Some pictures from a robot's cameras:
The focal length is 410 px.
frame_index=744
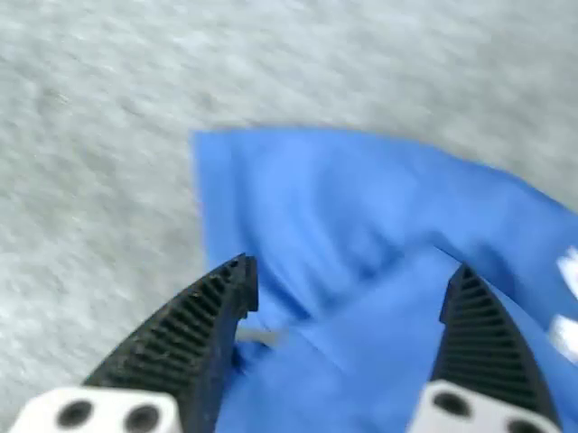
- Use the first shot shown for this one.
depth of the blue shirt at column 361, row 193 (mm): 185
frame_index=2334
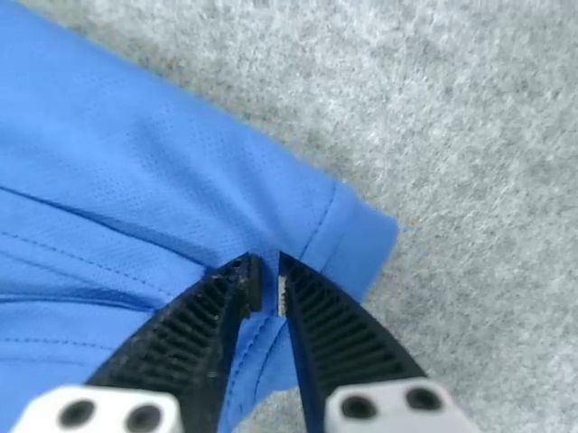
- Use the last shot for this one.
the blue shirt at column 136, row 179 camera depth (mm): 113
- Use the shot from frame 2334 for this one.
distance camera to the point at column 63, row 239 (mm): 118
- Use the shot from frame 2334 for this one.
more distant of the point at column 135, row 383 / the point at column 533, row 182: point at column 533, row 182
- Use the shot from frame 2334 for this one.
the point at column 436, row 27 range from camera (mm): 113
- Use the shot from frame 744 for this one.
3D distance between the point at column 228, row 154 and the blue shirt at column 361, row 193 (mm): 63
